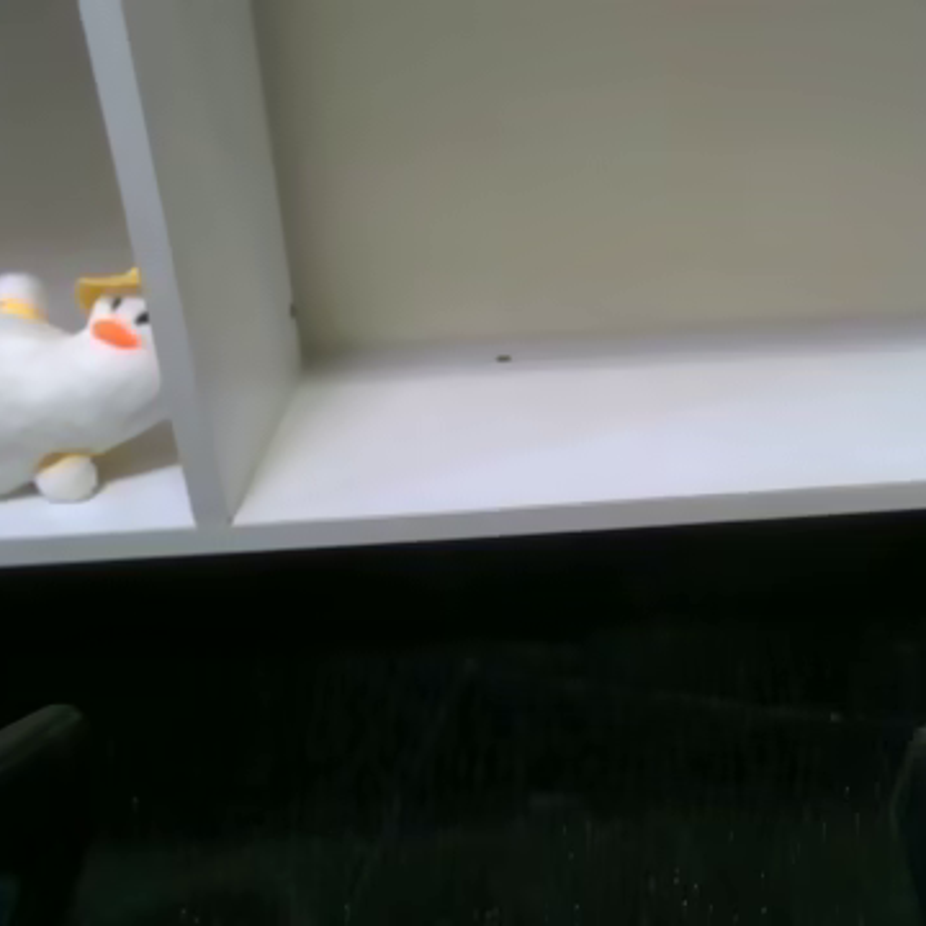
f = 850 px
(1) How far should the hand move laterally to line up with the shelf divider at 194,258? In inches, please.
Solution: 4.3 to the left
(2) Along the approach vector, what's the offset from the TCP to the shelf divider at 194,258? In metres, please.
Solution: 0.219
